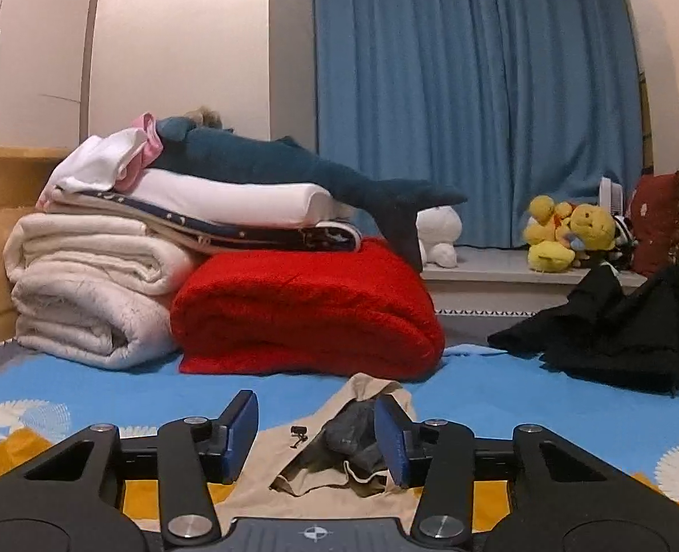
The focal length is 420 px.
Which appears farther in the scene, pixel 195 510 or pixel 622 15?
pixel 622 15

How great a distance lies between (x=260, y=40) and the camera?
4.304ft

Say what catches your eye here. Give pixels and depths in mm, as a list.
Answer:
- red blanket [310,313]: 837 mm
- blue shark plush [298,164]: 1041 mm

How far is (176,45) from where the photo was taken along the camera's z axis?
4.467 feet

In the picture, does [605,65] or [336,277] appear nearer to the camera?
[336,277]

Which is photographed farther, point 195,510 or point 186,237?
point 186,237

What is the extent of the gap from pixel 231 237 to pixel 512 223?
4.651 ft

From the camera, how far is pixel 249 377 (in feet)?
2.892

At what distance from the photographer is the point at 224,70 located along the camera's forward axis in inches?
53.21

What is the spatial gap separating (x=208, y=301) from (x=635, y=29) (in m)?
2.317

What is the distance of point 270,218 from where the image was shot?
3.073ft

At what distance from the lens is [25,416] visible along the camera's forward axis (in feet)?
2.102

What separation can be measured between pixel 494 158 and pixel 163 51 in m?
1.503

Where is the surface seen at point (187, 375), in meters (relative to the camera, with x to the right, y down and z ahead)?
(-0.339, 0.220, 0.899)

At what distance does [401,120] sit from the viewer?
6.333ft

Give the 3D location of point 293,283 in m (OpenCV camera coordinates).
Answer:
(-0.088, 0.014, 0.825)

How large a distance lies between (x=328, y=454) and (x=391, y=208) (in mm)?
623

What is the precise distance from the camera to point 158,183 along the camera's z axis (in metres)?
1.020
